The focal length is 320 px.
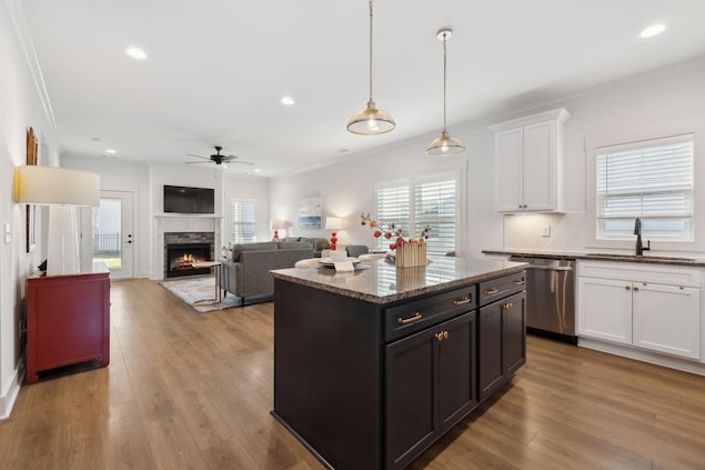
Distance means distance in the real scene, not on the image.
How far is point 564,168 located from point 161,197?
26.7ft

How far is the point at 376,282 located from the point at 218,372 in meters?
1.92

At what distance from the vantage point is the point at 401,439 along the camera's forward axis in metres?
1.54

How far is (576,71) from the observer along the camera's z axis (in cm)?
329

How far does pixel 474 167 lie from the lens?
15.7 feet

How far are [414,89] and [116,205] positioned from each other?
733cm

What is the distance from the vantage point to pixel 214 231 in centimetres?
858

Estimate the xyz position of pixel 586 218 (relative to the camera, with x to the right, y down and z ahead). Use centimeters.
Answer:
(270, -19, 370)

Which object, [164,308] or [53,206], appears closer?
[53,206]

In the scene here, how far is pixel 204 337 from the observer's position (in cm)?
367

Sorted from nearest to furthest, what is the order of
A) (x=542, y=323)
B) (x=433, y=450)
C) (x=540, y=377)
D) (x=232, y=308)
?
(x=433, y=450) → (x=540, y=377) → (x=542, y=323) → (x=232, y=308)

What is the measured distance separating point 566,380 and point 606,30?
9.45 ft

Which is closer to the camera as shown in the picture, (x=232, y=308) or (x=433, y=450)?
(x=433, y=450)

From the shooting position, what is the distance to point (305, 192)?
8404 mm

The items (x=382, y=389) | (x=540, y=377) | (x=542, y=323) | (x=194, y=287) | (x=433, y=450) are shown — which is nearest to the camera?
(x=382, y=389)

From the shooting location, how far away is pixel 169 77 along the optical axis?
3405 millimetres

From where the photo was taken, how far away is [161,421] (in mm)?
2078

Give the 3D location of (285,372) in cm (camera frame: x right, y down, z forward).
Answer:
(-43, 88, 205)

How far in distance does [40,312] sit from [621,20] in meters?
5.18

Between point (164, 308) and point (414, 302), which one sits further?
point (164, 308)

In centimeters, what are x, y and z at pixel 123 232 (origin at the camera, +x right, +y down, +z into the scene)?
(-538, -5, 754)

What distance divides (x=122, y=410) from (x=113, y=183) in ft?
22.8

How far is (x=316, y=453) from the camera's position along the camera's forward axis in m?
1.77
